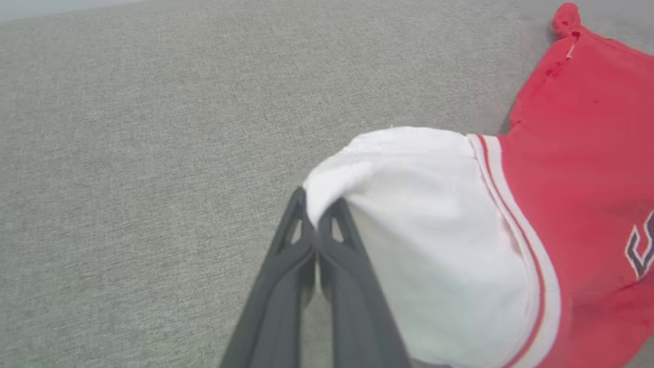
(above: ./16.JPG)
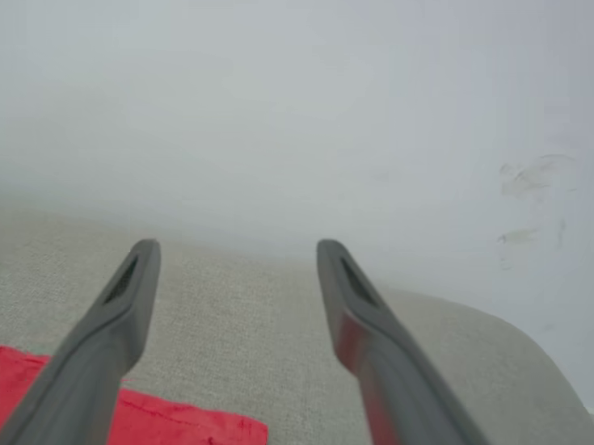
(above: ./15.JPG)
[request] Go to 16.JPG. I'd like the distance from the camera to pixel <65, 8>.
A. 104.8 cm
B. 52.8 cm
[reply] B.
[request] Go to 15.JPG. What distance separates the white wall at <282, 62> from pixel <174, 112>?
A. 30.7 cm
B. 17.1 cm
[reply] B.
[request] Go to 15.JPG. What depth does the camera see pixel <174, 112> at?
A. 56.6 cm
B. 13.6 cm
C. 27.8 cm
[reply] A.
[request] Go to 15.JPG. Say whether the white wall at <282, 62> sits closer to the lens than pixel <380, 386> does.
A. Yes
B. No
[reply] B.
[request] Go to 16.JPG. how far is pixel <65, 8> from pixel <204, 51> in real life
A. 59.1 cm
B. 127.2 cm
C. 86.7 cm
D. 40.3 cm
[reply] D.
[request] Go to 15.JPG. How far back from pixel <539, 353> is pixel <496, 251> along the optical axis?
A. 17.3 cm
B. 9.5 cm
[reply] A.
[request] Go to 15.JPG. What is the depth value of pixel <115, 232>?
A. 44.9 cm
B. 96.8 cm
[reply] A.
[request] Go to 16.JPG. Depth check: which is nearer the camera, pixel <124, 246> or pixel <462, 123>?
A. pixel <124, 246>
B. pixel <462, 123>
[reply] A.
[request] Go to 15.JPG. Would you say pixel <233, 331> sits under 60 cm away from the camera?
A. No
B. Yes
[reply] B.
